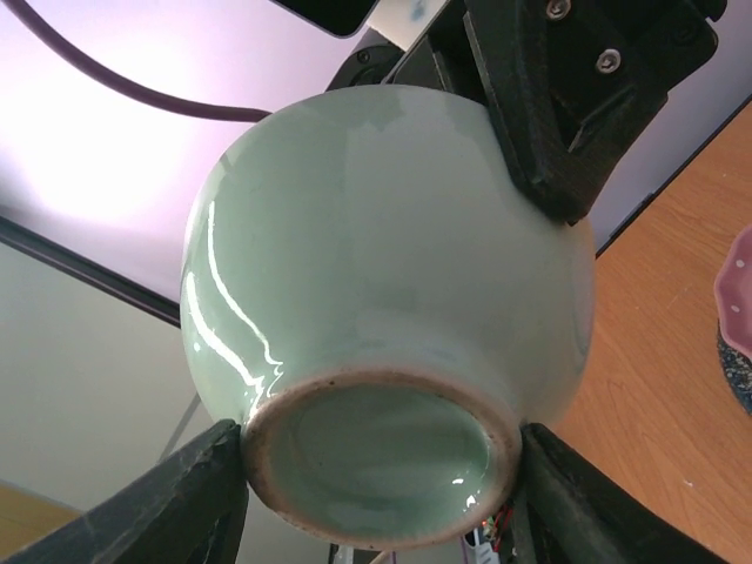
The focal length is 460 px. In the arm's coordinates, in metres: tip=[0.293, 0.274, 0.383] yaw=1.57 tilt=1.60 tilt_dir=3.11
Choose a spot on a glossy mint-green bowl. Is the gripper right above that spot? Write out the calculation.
Glossy mint-green bowl: pixel (384, 308)
Going straight down, the gripper lands at: (382, 436)
Gap right in the picture ≈ 0.026 m
Gap up in the picture ≈ -0.001 m
Picture right, in the arm's axes = (cos(yaw), sin(yaw)) = (cos(1.57), sin(1.57)) = (0.001, 1.000)
Picture up, in the arm's axes = (-sin(yaw), cos(yaw)) = (-1.000, 0.001)
Move = gap right × picture right + gap up × picture up = 0.026 × (0.001, 1.000) + (-0.001) × (-1.000, 0.001) = (0.001, 0.026) m
Goal = tip + move = (0.293, 0.274) + (0.001, 0.026) = (0.294, 0.300) m
Distance to move = √(0.001² + 0.026²) = 0.026 m
Lined up (within 0.02 m)? 0.026 ≥ 0.02, so no
